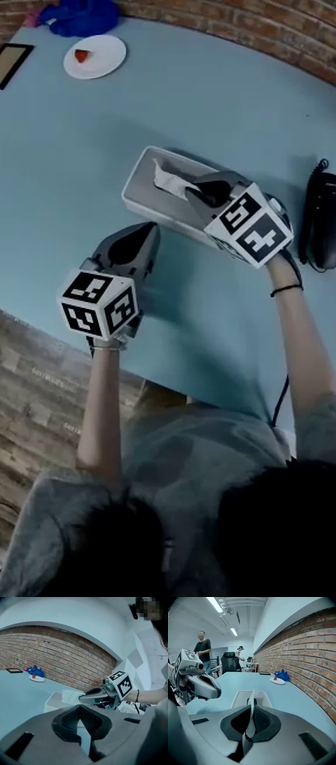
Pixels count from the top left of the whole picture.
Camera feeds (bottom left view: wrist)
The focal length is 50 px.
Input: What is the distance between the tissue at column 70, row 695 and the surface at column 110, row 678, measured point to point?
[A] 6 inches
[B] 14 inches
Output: A
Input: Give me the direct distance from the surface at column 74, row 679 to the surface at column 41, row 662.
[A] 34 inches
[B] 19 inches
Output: B
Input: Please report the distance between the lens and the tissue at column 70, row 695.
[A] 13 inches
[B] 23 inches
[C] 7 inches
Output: C
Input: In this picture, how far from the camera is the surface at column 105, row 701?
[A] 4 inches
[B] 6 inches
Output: B
